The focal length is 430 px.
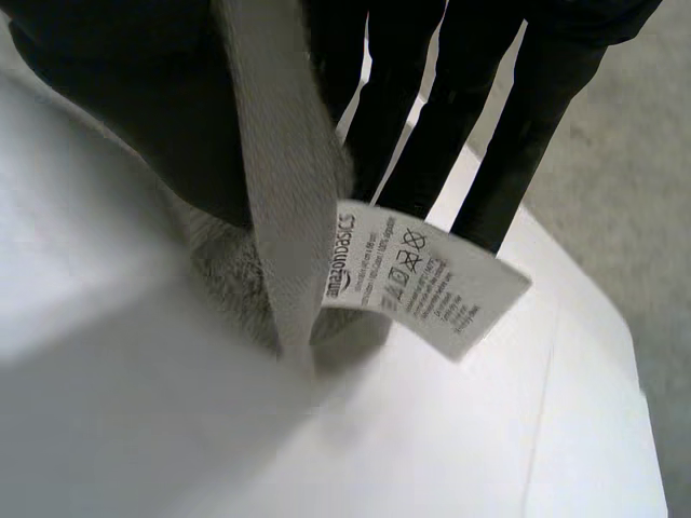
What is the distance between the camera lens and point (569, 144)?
21.29 inches

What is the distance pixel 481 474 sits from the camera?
0.216m

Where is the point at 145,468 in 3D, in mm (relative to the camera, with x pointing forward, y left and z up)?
(128, 60, -65)

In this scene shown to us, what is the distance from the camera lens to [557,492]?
248 mm

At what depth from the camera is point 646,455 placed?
0.355 metres

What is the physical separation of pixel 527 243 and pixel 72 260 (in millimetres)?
461

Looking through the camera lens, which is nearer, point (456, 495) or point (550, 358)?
point (456, 495)

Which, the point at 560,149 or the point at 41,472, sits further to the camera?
the point at 560,149

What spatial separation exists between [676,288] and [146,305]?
62.8cm

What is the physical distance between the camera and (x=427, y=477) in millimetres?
192

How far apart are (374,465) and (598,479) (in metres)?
0.203

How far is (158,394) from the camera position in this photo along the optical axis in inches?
5.67

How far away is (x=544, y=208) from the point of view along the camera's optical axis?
581mm

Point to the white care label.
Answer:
(427, 275)

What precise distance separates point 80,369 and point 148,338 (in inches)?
0.95

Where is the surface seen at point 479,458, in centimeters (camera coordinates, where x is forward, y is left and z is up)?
(22.2, -7.3, -10.7)

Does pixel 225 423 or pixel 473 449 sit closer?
pixel 225 423

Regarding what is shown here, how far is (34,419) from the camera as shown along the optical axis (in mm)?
120
